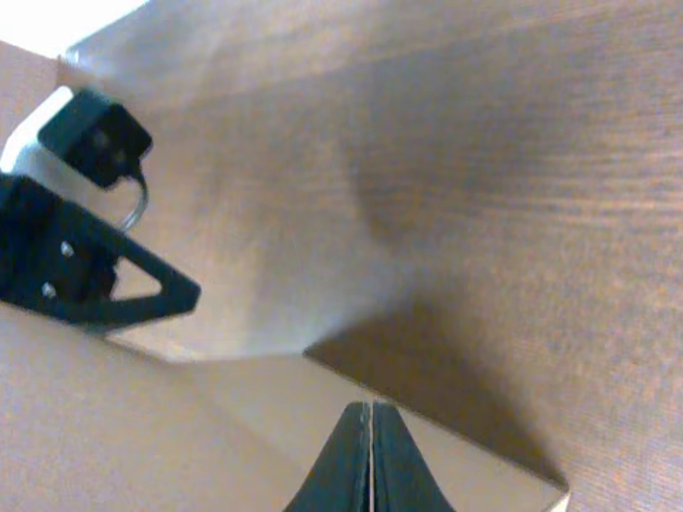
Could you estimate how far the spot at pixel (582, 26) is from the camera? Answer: 215 mm
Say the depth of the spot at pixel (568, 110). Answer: 216 mm
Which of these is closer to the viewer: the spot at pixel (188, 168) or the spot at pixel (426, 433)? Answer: the spot at pixel (426, 433)
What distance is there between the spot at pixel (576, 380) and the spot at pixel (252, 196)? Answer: 280 mm
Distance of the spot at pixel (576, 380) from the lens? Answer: 201 mm
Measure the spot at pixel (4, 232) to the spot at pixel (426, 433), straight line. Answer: 225 mm
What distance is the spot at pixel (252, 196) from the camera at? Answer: 389 mm
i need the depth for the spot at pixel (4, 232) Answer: 225 mm
